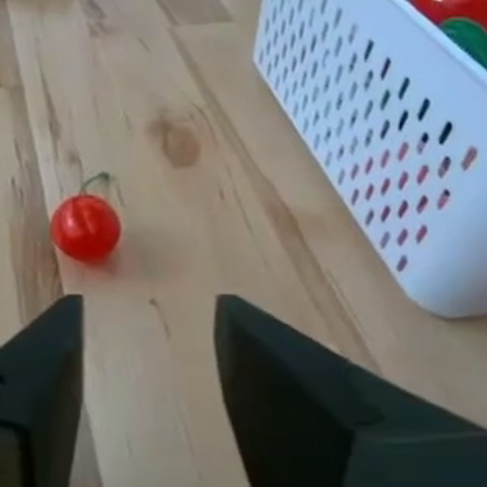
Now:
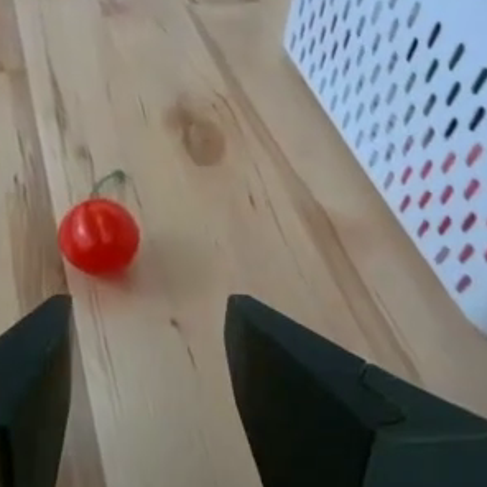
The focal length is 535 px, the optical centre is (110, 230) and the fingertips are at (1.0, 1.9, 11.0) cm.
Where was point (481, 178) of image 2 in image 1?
[409, 170]
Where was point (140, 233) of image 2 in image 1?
[122, 225]
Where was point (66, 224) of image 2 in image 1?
[57, 217]
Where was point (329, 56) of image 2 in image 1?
[290, 70]
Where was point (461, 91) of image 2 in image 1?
[390, 97]
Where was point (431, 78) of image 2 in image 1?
[368, 86]
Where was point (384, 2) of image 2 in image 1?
[329, 22]
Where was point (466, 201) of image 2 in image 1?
[400, 191]
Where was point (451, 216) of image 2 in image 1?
[390, 205]
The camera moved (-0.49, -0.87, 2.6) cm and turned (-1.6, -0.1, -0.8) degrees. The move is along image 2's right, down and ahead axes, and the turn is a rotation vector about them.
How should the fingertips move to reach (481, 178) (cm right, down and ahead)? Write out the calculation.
Match in image 1: (409, 170)
Lens distortion: small
With the camera's turn undone = (409, 170) rotated by (1.6, 0.1, 0.8) degrees = (412, 159)
Parallax in x = 412 − 481 = -69 px
Pixels from centre = 412 − 110 = 302 px
Depth = (focal length × move right − pixels from centre × move ahead) / parallax = (535 × (-0.49) − 302 × 2.6) / (-69) = (-262.15 − 785.2) / (-69) = -1047.35 / (-69) = 15.2 cm
Right of the camera ≈ 10.7 cm
Down from the camera ≈ -1.5 cm
Offset = (right, down, depth) − fingertips = (10.7, -1.5, 15.2) − (1.0, 1.9, 11.0) = (9.7, -3.4, 4.2) cm
If I closed now, would that point be between the fingertips? no
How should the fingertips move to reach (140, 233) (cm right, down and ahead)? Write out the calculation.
Match in image 1: (122, 225)
Lens distortion: small
With the camera's turn undone = (122, 225) rotated by (1.6, 0.1, 0.8) degrees = (123, 210)
Parallax in y = 210 − 233 = -23 px
Pixels from centre = 210 − 230 = -20 px
Depth = (focal length × move down − pixels from centre × move ahead) / parallax = (535 × (-0.87) − (-20) × 2.6) / (-23) = (-465.45 − (-52)) / (-23) = -413.45 / (-23) = 18.0 cm
Right of the camera = (x − centre x) × depth / focal length = (140 − 110) × 18.0 / 535 = 1.0 cm
Down from the camera = (y − centre y) × depth / focal length = (233 − 230) × 18.0 / 535 = 0.1 cm
Offset = (right, down, depth) − fingertips = (1.0, 0.1, 18.0) − (1.0, 1.9, 11.0) = (0.0, -1.8, 7.0) cm
If I closed now, would that point be between the fingertips? no
